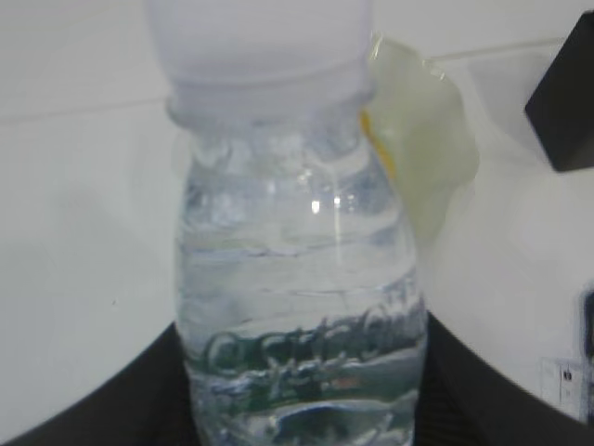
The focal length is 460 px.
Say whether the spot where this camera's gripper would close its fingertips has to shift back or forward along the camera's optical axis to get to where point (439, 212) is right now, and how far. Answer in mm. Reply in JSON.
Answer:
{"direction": "forward", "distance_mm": 221}

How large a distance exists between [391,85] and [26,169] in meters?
0.332

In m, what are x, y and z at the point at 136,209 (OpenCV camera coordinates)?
(-0.135, 0.001, 0.387)

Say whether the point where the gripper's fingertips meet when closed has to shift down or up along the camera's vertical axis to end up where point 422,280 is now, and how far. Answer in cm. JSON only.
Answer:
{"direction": "down", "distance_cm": 2.3}

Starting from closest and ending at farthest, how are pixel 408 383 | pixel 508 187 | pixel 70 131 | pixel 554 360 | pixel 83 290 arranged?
pixel 408 383 → pixel 554 360 → pixel 83 290 → pixel 508 187 → pixel 70 131

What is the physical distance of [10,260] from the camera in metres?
0.368

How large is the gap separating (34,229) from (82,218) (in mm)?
38

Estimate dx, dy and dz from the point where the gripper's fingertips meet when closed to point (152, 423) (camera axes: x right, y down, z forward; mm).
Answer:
(-23, -1, -54)

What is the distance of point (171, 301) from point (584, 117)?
0.343 metres

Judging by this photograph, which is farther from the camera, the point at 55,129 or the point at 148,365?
the point at 55,129

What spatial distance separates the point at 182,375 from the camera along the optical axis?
0.083 metres

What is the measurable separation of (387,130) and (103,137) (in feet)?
0.854

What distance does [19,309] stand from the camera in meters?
0.347

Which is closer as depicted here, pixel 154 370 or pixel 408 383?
pixel 154 370

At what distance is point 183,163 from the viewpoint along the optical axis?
41.0cm

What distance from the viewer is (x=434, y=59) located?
1.509ft

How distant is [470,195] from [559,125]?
0.298 ft

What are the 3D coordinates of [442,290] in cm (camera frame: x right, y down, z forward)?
(10.9, 6.2, 34.6)

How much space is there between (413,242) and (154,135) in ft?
0.825

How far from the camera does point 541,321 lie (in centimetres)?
33.2

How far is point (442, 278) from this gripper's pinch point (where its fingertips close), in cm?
25.5

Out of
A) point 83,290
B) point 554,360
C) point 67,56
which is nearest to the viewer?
point 554,360

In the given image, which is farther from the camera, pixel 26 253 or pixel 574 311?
pixel 26 253

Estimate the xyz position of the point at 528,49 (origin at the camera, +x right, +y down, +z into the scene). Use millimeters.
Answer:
(232, -159, 462)

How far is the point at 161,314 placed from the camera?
0.342m

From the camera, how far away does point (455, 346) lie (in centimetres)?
9.2

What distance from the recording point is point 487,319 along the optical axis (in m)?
0.334
